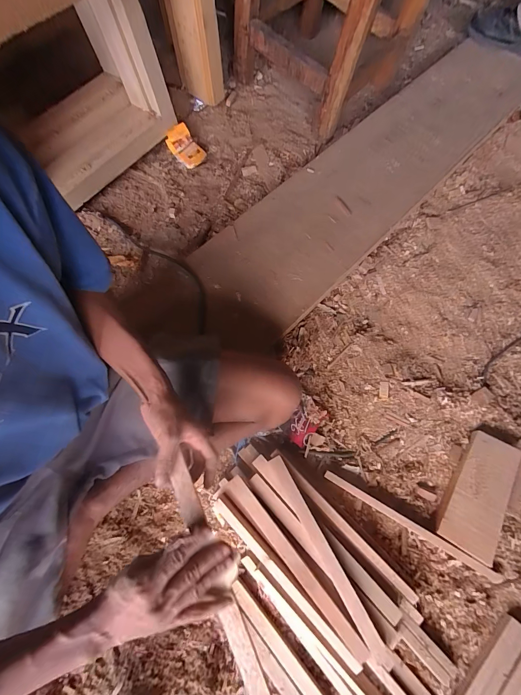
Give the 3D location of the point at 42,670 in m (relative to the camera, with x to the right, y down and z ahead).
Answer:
(-0.220, 0.325, 0.319)

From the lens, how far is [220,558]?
379mm

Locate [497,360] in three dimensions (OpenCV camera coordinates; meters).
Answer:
(0.541, 0.030, 0.724)

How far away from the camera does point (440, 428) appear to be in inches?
26.20

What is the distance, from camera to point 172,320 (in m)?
0.691

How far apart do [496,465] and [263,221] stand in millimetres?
707

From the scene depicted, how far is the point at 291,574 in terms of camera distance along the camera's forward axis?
0.533m

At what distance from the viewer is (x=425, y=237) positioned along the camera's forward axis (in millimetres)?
805

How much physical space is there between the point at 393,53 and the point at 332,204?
493 millimetres

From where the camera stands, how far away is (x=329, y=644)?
1.711 feet

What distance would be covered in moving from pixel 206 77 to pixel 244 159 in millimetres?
219

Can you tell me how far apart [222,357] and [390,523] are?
464 millimetres

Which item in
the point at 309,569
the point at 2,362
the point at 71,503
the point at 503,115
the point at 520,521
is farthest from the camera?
the point at 503,115

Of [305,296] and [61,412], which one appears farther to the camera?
[305,296]

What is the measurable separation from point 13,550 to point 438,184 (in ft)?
3.767

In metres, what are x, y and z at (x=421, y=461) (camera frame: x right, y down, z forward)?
(0.331, 0.235, 0.650)

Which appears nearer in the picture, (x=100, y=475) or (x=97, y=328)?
(x=97, y=328)

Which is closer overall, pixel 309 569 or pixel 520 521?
pixel 309 569

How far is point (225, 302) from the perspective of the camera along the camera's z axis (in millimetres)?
684

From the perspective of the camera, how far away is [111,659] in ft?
1.749

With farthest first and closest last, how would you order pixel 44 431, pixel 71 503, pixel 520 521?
pixel 520 521
pixel 71 503
pixel 44 431

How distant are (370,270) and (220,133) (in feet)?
1.857

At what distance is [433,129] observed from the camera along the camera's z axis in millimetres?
855
